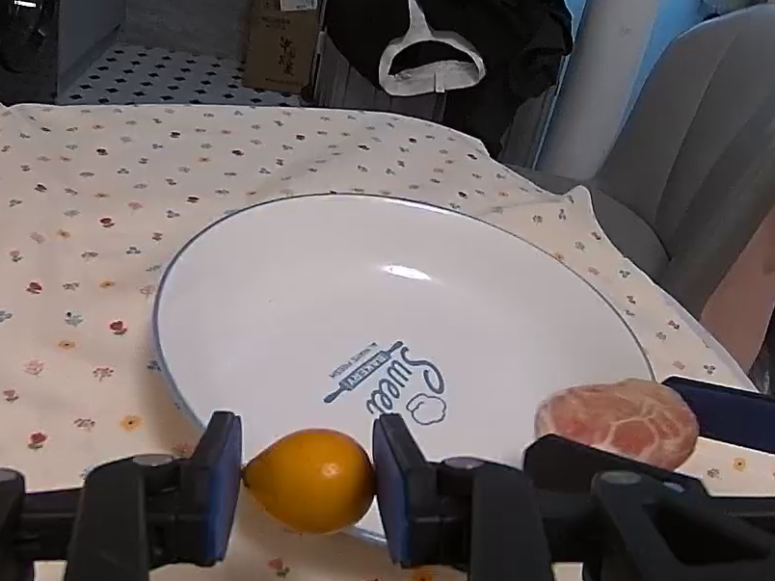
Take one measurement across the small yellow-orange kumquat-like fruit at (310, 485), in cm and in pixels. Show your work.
Real size ≈ 2.4 cm
Opposite edges: (271, 517), (360, 446)
Apparent size = √((360 - 271)² + (517 - 446)²) = 114 px
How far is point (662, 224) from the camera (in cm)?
111.4
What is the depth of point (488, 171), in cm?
50.9
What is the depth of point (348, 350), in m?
0.313
